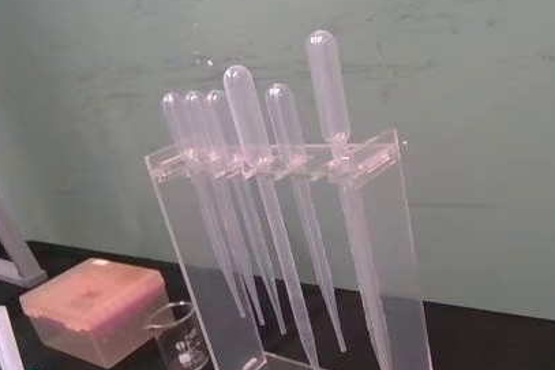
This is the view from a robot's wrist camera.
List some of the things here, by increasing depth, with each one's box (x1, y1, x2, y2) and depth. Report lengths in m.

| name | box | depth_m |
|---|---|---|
| plastic transfer pipette | [266, 83, 346, 352] | 0.256 |
| plastic transfer pipette | [205, 90, 286, 335] | 0.293 |
| plastic transfer pipette | [185, 91, 265, 325] | 0.305 |
| plastic transfer pipette | [161, 93, 245, 317] | 0.315 |
| pink plastic box | [20, 258, 168, 369] | 0.459 |

